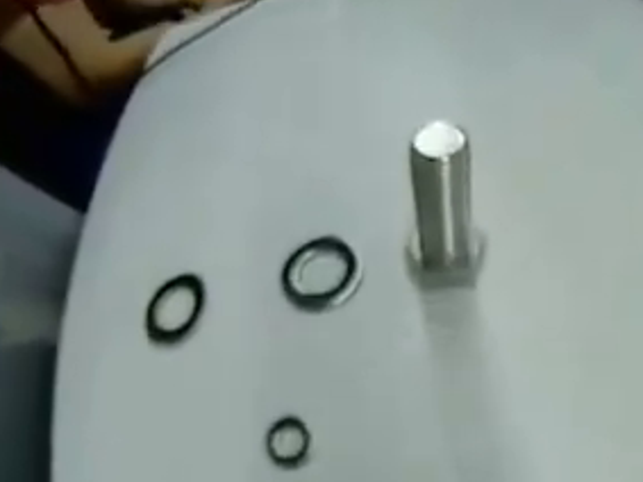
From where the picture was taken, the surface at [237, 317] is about 20.9 centimeters away.
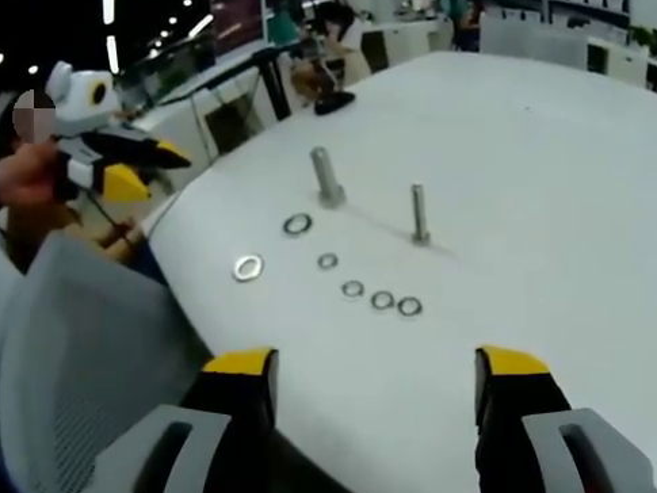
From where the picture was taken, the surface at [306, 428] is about 16.7 centimeters away.
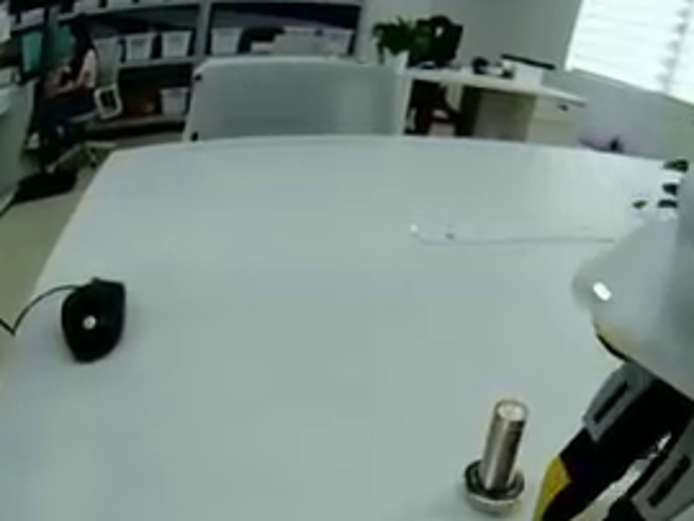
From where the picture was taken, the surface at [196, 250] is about 60.4 centimeters away.
